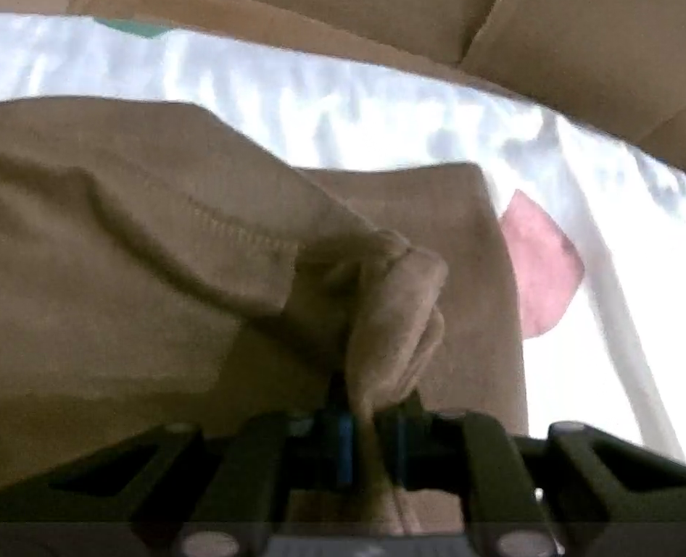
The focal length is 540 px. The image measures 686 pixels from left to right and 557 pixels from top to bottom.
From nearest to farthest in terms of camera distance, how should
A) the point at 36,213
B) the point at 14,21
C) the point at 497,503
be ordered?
the point at 497,503
the point at 36,213
the point at 14,21

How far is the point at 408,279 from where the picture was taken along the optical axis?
135 mm

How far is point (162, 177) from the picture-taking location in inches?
6.33

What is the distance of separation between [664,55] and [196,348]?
0.245m

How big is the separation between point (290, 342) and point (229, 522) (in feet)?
0.296

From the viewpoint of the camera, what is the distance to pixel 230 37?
0.235 meters

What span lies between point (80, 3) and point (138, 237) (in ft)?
0.551

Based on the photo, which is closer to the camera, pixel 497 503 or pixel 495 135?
pixel 497 503

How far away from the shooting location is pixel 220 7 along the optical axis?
0.245 meters

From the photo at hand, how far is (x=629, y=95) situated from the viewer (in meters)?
0.240

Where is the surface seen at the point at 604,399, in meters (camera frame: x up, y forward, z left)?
(-0.050, 0.188, -0.103)

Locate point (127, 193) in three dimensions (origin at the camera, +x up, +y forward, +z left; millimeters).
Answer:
(26, 154, 67)

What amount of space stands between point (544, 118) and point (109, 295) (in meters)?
0.207

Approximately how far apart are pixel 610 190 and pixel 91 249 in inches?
8.94

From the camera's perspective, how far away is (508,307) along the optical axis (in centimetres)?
17.5

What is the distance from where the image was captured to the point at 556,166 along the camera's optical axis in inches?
9.14

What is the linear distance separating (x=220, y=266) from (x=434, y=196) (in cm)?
8.4

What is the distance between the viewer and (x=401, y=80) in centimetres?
23.4

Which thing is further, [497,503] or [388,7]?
[388,7]

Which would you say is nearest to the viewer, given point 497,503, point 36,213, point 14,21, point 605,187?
point 497,503

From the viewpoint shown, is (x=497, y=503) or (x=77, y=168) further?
(x=77, y=168)

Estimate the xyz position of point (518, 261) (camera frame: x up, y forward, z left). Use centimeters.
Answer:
(0.6, 20.8, -7.2)

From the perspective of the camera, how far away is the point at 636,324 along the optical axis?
199mm
